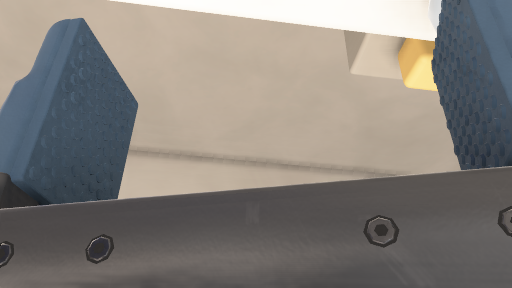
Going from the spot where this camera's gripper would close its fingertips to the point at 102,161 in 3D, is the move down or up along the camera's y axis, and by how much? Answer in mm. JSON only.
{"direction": "down", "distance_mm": 34}

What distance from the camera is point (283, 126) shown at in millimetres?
1725

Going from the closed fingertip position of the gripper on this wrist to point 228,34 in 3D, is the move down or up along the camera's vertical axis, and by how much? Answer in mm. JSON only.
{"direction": "up", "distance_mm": 307}

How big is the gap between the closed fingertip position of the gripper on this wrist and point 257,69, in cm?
136.4

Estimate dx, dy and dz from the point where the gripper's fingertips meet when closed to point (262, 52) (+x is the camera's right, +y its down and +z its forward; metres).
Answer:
(0.018, -0.264, 1.283)

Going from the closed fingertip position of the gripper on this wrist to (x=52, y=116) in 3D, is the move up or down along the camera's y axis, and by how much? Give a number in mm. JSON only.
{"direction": "down", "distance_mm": 23}

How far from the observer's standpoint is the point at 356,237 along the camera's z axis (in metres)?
0.062

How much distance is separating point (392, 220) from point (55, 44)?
9.6 cm

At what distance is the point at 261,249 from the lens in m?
0.064

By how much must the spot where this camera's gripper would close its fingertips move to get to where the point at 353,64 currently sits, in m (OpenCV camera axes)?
(0.209, -0.144, 0.831)

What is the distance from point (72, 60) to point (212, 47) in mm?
1319

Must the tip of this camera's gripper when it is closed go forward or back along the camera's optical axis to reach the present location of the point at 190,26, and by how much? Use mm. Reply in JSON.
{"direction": "forward", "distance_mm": 1204}

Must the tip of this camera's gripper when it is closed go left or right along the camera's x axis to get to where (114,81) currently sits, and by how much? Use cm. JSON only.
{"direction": "left", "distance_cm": 4.6}

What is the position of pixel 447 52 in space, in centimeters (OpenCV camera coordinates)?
(4.9, -2.4, 11.3)

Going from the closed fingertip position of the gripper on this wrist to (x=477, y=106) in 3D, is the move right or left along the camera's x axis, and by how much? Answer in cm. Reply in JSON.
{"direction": "right", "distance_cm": 4.4}

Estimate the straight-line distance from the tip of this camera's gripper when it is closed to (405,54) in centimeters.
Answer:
81.2

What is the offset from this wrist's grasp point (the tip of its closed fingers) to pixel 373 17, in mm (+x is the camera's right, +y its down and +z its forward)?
(80, -60, 184)

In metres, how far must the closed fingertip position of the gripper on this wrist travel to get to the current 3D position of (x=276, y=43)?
1.285

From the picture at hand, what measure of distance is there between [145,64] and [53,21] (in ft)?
0.977

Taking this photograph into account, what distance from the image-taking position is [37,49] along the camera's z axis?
1421 mm
